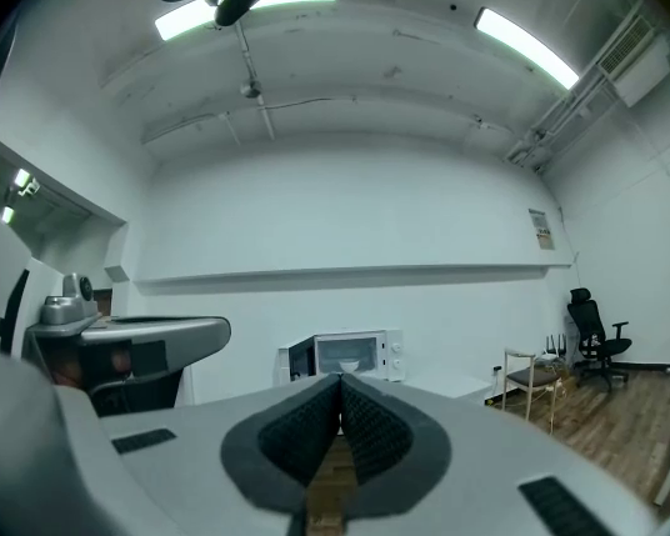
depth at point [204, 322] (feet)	0.4
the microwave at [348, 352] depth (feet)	2.6
